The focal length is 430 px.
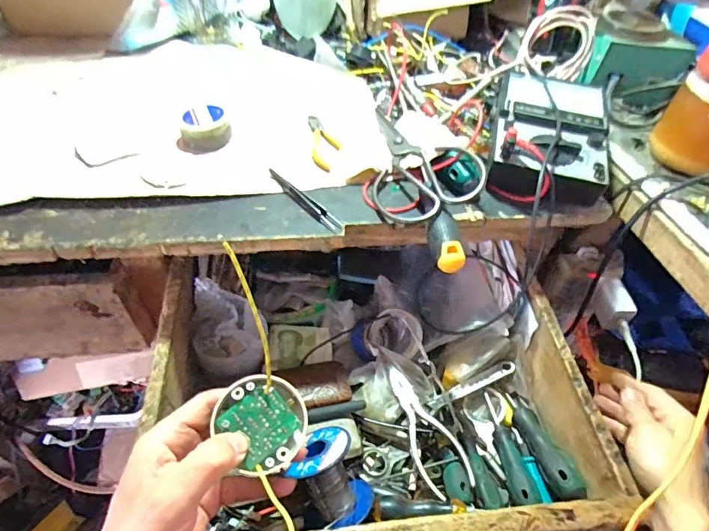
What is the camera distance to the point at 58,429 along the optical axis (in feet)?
2.616

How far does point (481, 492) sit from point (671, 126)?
42.3cm

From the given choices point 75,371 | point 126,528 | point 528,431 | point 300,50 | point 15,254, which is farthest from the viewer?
point 75,371

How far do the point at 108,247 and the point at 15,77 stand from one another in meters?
0.374

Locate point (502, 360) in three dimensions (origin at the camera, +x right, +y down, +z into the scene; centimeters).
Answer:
(16.4, 10.5, 47.5)

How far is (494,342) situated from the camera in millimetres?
470

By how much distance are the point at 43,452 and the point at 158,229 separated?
758 mm

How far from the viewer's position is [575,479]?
0.379 metres

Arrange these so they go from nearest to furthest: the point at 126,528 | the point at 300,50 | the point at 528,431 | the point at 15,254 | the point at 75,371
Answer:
the point at 126,528 → the point at 15,254 → the point at 528,431 → the point at 300,50 → the point at 75,371

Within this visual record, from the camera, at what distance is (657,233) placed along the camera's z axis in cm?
42.0

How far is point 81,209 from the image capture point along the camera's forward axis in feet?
1.241

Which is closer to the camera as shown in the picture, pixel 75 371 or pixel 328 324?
pixel 328 324

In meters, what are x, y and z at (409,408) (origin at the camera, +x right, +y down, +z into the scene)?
(0.056, 0.147, 0.438)

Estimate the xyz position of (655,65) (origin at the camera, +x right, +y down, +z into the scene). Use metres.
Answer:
(0.366, -0.243, 0.525)

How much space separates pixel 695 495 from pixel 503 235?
0.281 metres

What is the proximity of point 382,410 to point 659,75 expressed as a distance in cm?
52.4

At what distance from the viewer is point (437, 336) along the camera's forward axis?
477mm

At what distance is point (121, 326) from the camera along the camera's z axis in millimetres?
470

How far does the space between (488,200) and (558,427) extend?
0.233 meters

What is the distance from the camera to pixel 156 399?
0.369 meters

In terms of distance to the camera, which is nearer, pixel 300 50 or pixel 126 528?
pixel 126 528

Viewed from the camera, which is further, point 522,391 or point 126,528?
point 522,391

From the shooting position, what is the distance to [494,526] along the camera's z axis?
1.030 feet
